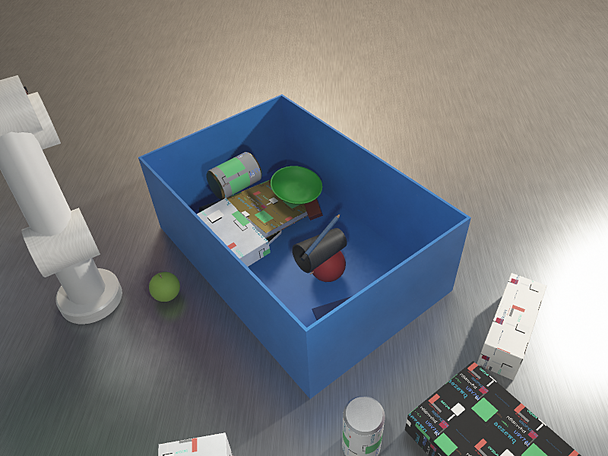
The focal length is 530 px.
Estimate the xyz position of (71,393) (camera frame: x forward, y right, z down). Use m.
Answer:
(1.015, -0.446, 0.317)

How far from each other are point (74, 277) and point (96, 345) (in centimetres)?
15.0

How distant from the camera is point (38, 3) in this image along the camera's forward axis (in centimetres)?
240.7

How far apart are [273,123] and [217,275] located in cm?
47.1

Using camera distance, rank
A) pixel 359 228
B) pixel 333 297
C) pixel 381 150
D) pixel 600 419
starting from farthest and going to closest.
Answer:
pixel 381 150
pixel 359 228
pixel 333 297
pixel 600 419

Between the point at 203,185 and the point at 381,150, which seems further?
the point at 381,150

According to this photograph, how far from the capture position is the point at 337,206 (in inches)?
53.48

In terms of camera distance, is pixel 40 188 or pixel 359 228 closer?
pixel 40 188

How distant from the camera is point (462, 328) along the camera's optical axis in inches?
42.73

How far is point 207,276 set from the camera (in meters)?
1.176

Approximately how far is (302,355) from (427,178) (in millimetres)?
716

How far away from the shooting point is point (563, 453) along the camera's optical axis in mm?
841

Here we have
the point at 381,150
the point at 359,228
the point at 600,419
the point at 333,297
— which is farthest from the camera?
the point at 381,150

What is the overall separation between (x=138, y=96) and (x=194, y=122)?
27.3cm

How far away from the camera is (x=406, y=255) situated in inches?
48.23

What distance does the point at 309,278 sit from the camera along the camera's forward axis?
119.1cm

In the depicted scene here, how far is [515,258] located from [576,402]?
35.4 cm

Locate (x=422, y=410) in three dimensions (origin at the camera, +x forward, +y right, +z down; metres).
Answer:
(0.901, 0.203, 0.310)

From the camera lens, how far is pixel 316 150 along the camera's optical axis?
132.9 centimetres

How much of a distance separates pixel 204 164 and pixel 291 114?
254mm

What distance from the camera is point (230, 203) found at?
119.2 cm

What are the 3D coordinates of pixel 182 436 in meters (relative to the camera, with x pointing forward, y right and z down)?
(0.946, -0.217, 0.373)

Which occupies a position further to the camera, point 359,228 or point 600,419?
point 359,228
